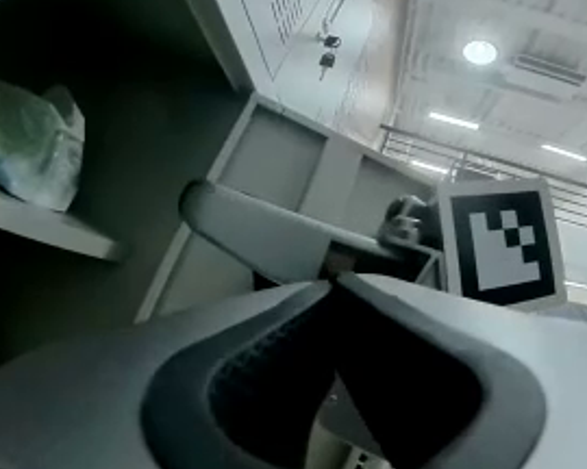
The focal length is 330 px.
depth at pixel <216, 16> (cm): 23.6
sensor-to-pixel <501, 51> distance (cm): 382.1
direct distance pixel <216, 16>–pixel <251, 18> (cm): 5.1
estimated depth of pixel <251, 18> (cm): 27.2
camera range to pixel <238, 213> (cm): 17.6
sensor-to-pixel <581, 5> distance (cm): 249.6
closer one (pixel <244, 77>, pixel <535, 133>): pixel <244, 77>
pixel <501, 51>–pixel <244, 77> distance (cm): 535.4
